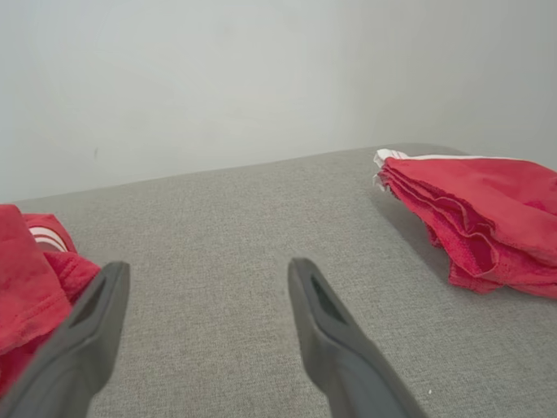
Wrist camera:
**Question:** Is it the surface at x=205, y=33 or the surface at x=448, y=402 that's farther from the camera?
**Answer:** The surface at x=205, y=33

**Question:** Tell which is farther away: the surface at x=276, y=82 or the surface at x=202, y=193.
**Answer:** The surface at x=276, y=82

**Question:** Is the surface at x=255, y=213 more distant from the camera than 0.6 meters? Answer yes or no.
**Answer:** No

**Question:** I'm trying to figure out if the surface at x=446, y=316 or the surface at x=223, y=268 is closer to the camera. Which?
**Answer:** The surface at x=446, y=316

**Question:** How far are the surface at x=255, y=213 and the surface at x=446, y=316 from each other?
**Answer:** 0.178 meters

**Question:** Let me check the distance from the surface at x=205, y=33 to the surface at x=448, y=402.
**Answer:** 0.548 meters

